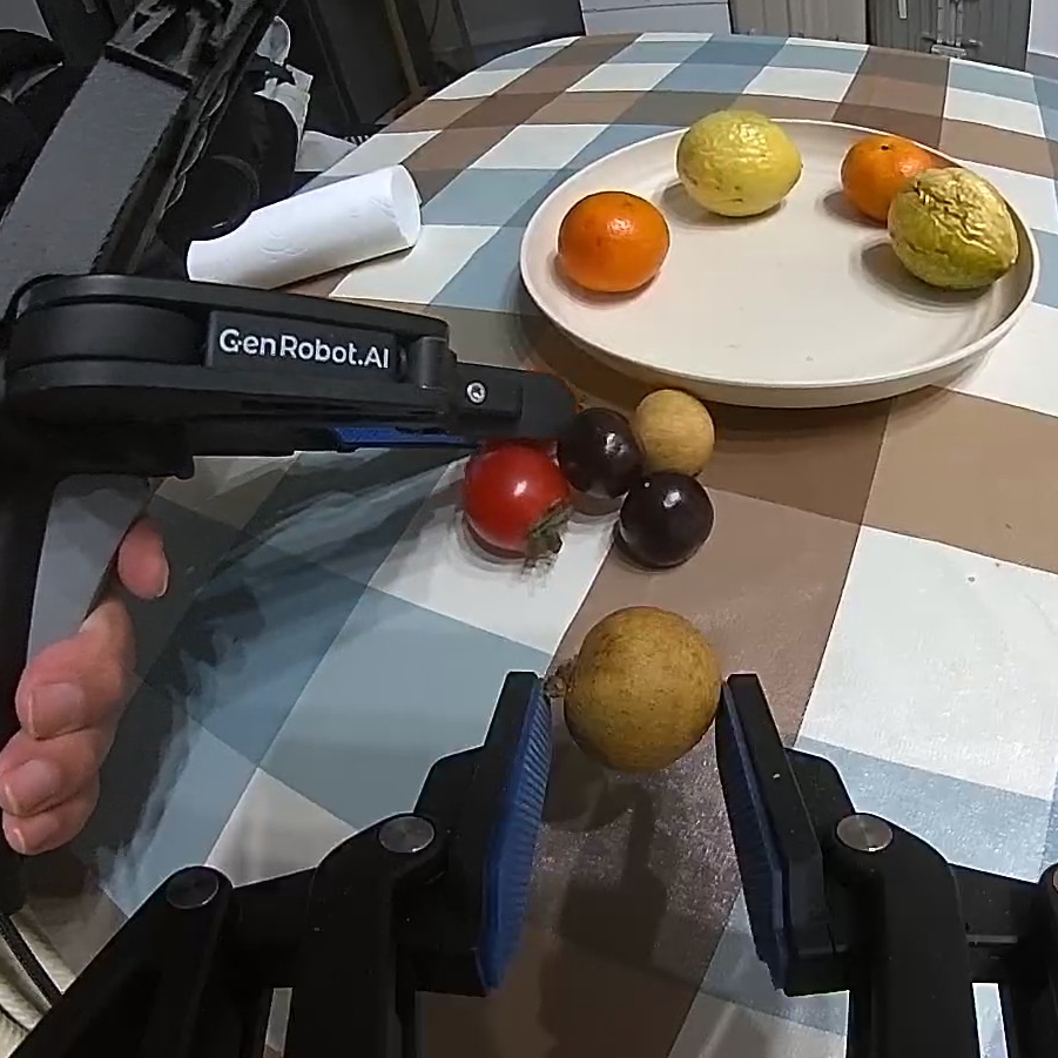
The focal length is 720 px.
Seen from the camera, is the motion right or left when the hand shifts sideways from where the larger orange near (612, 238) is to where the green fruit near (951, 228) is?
Right
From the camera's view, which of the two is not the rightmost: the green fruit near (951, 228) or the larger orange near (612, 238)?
The larger orange
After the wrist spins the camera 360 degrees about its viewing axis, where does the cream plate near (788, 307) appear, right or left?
Right
